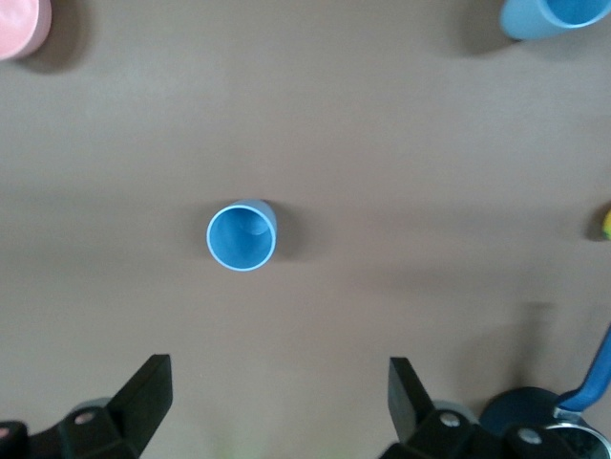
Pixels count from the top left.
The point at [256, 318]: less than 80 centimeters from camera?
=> yes
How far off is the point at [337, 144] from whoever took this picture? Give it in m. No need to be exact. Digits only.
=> 0.50
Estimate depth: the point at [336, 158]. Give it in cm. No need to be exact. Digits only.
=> 50
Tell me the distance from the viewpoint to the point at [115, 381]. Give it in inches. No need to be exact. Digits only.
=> 24
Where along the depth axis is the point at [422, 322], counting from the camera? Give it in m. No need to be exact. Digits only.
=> 0.56
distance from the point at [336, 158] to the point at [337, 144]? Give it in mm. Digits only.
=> 18
